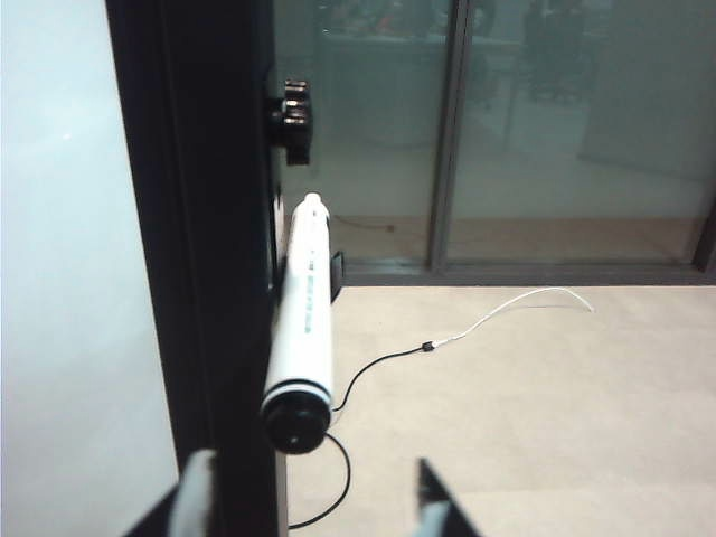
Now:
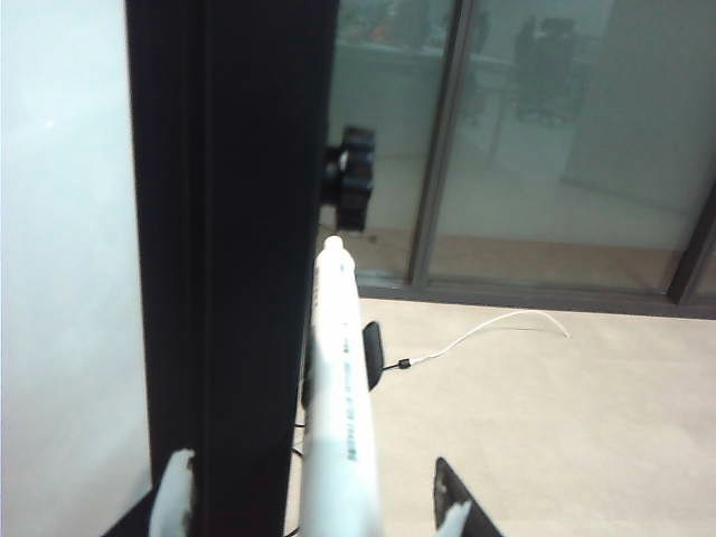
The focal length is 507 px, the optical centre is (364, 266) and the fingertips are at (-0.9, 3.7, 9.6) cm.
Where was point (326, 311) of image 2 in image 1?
[297, 244]
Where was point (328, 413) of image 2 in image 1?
[292, 307]
